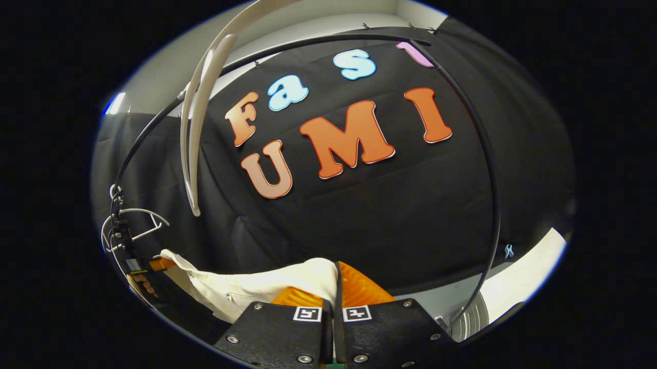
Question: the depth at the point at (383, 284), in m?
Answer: 0.880 metres

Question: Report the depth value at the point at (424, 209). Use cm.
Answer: 69.4 centimetres

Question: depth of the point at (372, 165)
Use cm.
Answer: 71.5 centimetres

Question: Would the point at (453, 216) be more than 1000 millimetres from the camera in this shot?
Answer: No

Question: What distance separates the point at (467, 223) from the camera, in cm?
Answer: 64.5 centimetres

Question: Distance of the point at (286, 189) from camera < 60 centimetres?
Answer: No

